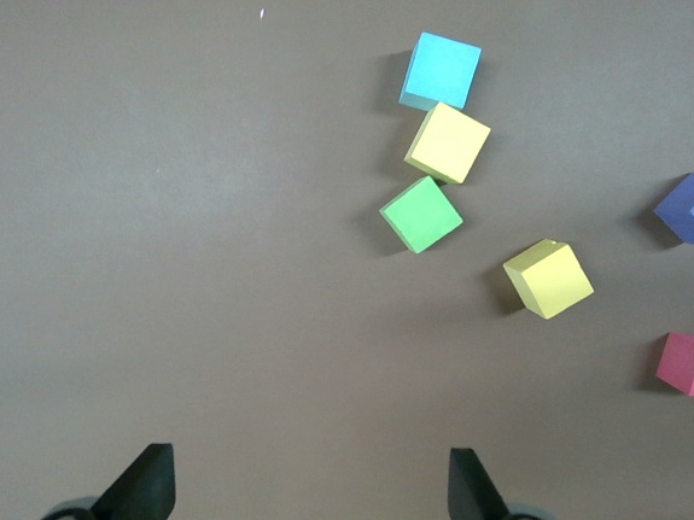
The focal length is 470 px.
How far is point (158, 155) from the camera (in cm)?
53.6
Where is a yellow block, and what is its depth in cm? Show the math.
Location: (449, 141)
Opposite edges: (431, 174), (463, 114)
Span in the image = sqrt((463 - 431)^2 + (174 - 114)^2) = 68 px
Real span: about 6.5 cm
Distance from the camera = focal length * real span / span in the image = 470 * 6.5 / 68 = 44.9 cm
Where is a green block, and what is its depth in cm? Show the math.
Location: (423, 216)
Opposite edges: (397, 233), (446, 197)
Span in the image = sqrt((446 - 397)^2 + (233 - 197)^2) = 61 px
Real span: about 6.2 cm
Distance from the camera = focal length * real span / span in the image = 470 * 6.2 / 61 = 47.8 cm
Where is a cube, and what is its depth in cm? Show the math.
Location: (548, 278)
Opposite edges: (531, 247), (566, 308)
Span in the image = sqrt((566 - 531)^2 + (308 - 247)^2) = 70 px
Real span: about 7.9 cm
Distance from the camera = focal length * real span / span in the image = 470 * 7.9 / 70 = 53.0 cm
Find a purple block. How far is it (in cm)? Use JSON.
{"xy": [690, 210], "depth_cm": 49.0}
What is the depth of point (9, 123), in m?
0.53
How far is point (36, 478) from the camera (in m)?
0.62
